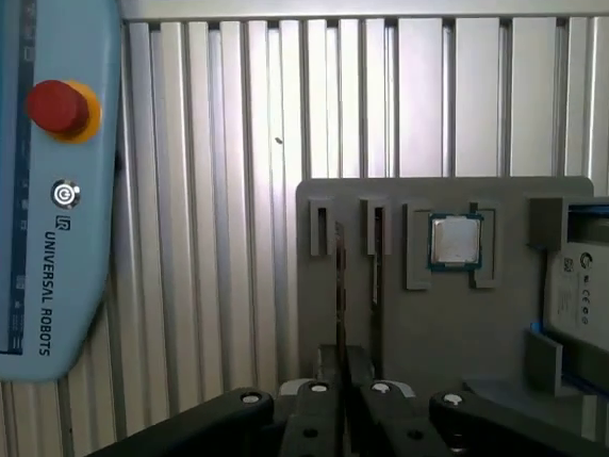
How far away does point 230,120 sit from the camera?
290 mm

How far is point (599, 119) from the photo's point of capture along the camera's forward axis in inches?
11.50

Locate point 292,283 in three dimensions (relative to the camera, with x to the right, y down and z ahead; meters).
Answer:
(-0.009, 0.039, 0.296)

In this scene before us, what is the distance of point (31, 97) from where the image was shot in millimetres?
235

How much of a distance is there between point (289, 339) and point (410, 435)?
0.713 ft

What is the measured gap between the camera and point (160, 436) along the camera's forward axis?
8.9 centimetres

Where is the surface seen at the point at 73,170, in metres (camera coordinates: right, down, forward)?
(-0.140, -0.035, 0.257)

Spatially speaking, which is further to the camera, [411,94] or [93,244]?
[411,94]

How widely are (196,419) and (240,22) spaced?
10.40 inches

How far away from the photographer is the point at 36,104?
235 millimetres

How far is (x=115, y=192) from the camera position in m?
0.291

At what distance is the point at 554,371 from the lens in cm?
26.0

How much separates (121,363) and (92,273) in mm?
79

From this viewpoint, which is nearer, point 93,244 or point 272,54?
point 93,244

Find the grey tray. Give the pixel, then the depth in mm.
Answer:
(447, 335), 292 mm

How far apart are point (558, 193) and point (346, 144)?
0.494 ft

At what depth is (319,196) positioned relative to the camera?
28.6cm

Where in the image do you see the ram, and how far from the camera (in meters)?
(338, 287), 0.285 meters
